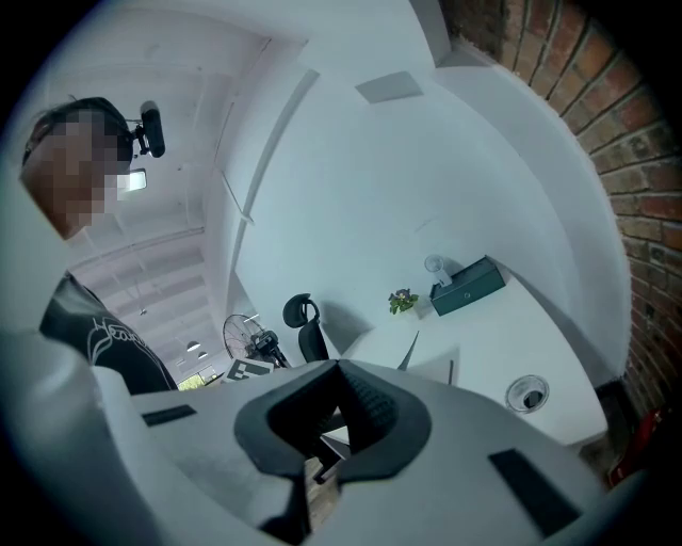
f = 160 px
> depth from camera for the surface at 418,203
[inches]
21.7 in
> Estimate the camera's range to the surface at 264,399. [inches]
2.3 in
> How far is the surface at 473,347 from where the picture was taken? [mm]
276 mm
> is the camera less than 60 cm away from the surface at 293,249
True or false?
false
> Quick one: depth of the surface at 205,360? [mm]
4711 mm
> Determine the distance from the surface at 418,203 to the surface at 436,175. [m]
0.123 m
